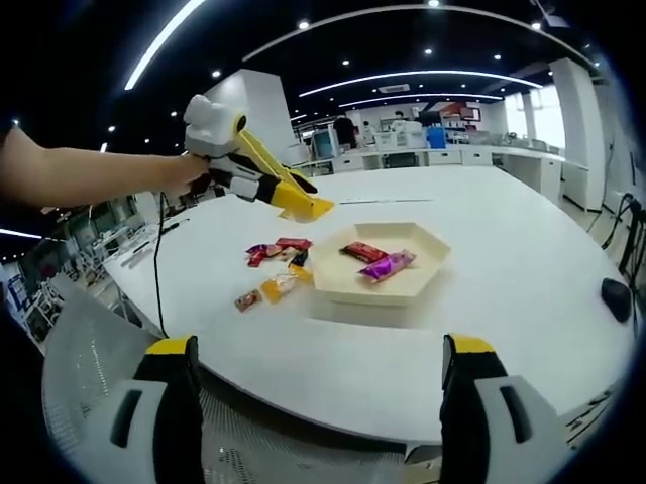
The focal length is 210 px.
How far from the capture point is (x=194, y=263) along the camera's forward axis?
0.496 m

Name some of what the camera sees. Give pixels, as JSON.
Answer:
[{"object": "grey mesh chair", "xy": [86, 383]}, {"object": "tray", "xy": [379, 290]}, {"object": "black mouse", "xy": [615, 298]}, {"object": "white table", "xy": [505, 252]}]

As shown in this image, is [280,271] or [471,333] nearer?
[471,333]

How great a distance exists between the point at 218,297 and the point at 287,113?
12.334 feet

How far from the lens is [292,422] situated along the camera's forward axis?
0.476ft

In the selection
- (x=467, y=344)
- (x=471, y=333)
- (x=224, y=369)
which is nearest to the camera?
(x=467, y=344)

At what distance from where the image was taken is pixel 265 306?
0.295 metres

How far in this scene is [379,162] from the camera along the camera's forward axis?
2830mm

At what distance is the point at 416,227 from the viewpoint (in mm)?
343

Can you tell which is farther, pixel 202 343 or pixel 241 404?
pixel 202 343

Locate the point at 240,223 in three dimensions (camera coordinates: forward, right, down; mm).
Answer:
(730, -284, -78)

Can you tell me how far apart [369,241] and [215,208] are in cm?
113.6

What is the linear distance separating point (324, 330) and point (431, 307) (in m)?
0.130

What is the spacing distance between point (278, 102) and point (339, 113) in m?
2.528

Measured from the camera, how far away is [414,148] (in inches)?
83.46

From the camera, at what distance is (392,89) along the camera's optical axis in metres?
4.338

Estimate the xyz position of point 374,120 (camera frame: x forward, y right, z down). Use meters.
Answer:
(4.941, 1.509, -3.396)

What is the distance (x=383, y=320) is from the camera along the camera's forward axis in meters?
0.225
